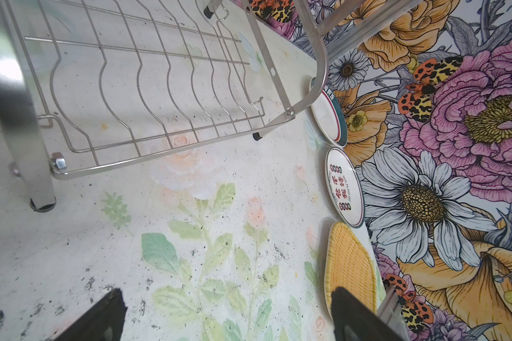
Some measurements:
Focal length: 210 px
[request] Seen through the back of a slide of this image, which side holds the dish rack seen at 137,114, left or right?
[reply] right
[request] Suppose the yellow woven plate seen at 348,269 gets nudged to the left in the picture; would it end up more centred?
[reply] yes
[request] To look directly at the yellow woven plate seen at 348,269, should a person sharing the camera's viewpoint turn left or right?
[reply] right
